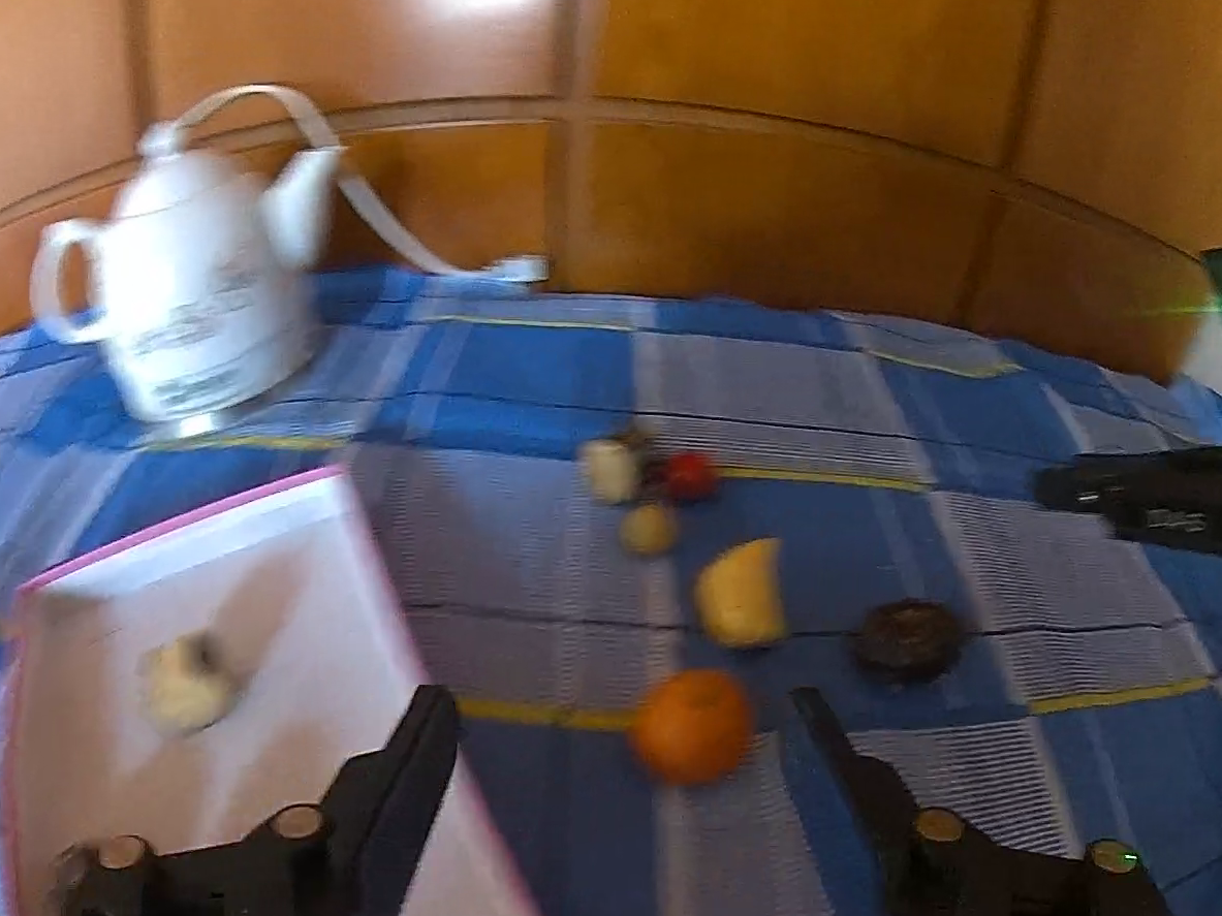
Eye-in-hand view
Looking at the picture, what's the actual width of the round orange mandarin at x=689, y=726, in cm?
4.3 cm
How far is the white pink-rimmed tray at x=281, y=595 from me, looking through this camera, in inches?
10.2 in
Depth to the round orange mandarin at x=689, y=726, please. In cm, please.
20.5 cm
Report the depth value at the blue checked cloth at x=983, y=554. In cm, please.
32.2 cm
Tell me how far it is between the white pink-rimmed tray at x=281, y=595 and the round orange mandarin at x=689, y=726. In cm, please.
18.9 cm
